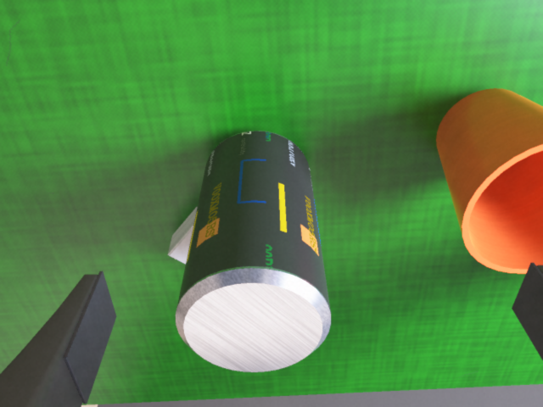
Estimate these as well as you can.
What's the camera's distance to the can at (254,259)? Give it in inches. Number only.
7.0
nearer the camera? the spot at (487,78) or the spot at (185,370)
spot at (487,78)
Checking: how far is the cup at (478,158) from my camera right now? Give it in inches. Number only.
8.3
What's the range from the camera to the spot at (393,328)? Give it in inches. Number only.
15.0
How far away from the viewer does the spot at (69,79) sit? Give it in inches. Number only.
9.9
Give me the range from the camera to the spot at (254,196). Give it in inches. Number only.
8.4
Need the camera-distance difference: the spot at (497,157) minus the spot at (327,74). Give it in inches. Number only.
-2.0
